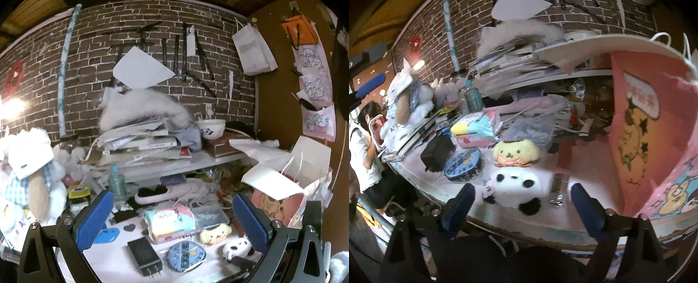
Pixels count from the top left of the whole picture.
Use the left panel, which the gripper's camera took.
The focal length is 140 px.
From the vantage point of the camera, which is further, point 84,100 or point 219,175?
point 84,100

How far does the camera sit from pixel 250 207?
78 millimetres

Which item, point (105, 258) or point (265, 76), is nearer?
point (105, 258)

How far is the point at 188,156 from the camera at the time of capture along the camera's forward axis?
17.52 inches

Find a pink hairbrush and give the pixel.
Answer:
[158,193]

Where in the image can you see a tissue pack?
(170, 221)

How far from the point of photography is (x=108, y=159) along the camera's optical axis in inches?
17.05

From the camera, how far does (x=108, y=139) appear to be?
0.418 m

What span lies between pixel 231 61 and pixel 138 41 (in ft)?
1.854

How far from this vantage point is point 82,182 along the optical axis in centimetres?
38.6

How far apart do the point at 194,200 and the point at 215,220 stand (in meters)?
0.095

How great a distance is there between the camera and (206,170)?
0.502m

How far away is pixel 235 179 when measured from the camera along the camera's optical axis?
18.48 inches

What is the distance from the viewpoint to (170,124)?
58.6cm

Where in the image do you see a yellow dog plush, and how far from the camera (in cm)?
(214, 233), 23.4 cm

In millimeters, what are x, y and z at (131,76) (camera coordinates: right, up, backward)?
(-218, 336, -649)

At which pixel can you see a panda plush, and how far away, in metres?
(238, 247), 0.182 metres

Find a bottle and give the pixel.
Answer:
(116, 183)

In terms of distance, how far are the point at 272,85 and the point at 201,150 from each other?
59.8cm

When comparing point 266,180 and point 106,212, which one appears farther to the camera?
point 266,180

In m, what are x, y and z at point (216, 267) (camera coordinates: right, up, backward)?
(0.078, -0.224, -0.172)

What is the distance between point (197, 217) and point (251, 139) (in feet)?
1.113

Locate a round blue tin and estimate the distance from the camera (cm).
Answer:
[186,255], 18.8 cm
